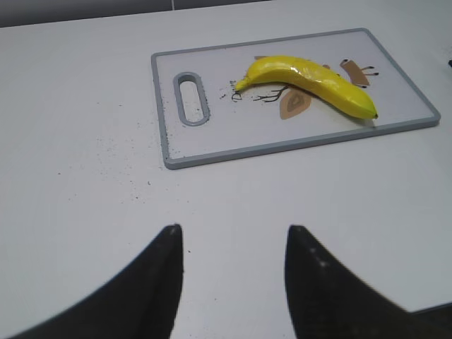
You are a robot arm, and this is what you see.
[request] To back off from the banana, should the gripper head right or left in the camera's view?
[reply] left
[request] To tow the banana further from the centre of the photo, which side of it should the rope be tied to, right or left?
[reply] right
